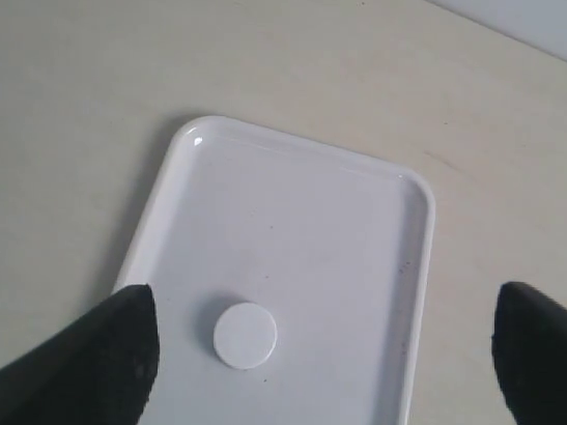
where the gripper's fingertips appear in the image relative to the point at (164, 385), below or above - Above.
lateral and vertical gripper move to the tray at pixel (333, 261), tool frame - 0.8 centimetres to the right / 10.1 centimetres down.
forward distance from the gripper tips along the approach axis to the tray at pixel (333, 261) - 20.6 centimetres.
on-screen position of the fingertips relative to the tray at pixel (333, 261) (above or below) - Below.
